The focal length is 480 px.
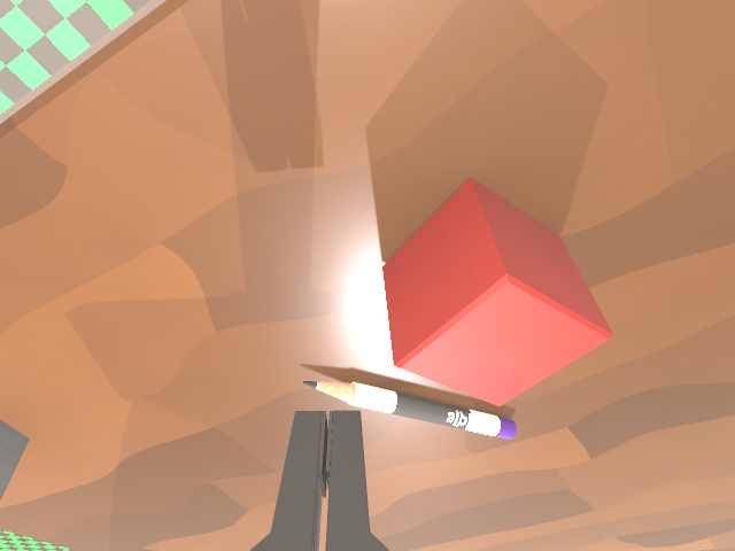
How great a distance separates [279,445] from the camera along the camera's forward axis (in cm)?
21.9

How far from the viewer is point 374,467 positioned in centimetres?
24.1

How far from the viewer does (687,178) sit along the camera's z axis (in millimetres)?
127

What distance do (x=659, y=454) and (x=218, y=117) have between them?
0.876 ft

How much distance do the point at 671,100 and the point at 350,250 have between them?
0.087m

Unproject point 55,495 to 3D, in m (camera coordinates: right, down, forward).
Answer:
(-0.158, 0.112, 0.242)

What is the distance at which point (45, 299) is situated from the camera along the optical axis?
14.5 centimetres

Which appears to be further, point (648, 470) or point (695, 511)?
point (695, 511)

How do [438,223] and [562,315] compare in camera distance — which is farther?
[438,223]

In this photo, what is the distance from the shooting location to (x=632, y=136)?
11.7 centimetres

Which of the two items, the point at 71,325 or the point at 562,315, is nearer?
the point at 562,315

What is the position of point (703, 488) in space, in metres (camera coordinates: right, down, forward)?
(0.203, 0.129, 0.288)

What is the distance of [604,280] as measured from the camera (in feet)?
0.503

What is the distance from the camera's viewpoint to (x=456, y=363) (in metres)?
0.116

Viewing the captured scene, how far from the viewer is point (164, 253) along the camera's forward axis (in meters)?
0.135

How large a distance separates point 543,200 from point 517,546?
12.46 inches

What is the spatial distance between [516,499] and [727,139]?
234mm
